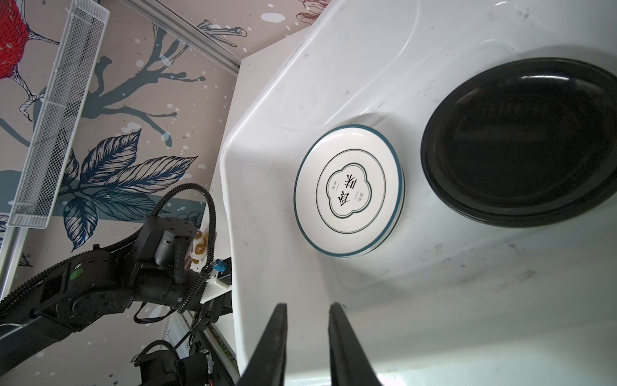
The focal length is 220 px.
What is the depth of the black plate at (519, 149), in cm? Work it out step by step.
Real size ≈ 14.9 cm
Edge pixels: (518, 60), (518, 226)
Apparent size = 226 − 60 = 166 px
Distance = focal length × real size / apparent size = 220 × 14.9 / 166 = 19.7 cm
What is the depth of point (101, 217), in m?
0.579
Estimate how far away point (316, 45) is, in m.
0.254
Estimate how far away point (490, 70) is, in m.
0.224
